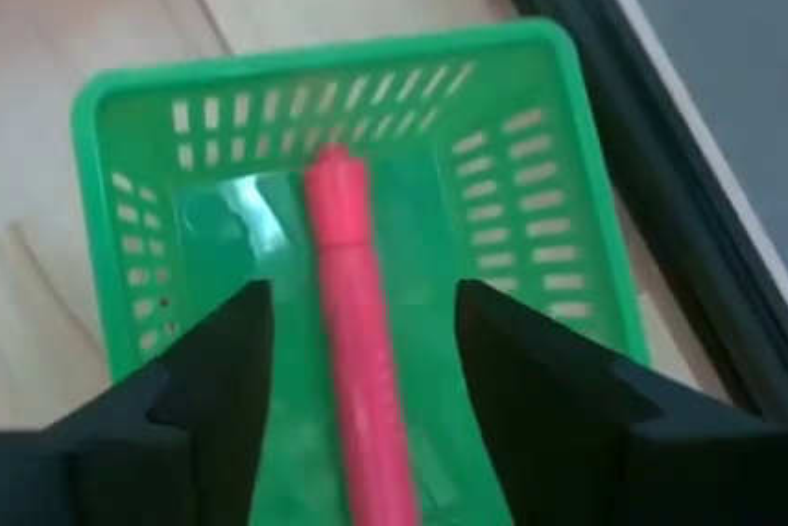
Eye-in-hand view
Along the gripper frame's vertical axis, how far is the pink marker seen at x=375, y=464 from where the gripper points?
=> Down by 67 mm.
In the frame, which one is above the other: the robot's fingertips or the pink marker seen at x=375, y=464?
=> The robot's fingertips.
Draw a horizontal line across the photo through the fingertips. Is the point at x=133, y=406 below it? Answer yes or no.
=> Yes.
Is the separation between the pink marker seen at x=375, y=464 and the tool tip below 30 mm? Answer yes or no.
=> No.
